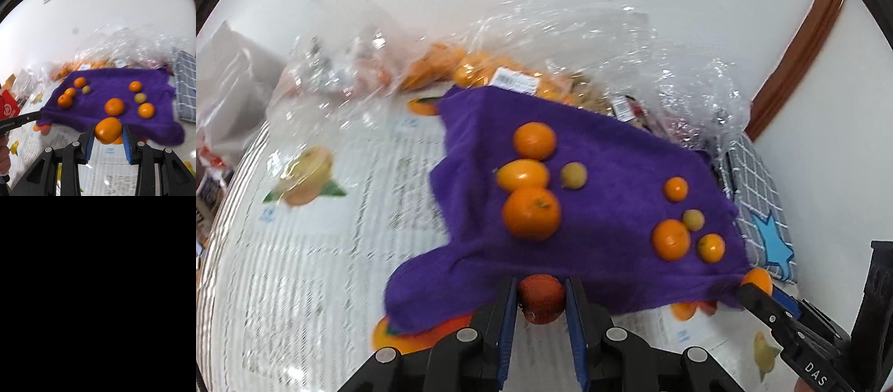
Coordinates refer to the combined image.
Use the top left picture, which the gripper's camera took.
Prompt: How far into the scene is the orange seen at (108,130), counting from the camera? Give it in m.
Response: roughly 0.106 meters

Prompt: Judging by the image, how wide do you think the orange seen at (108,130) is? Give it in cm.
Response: roughly 3.6 centimeters

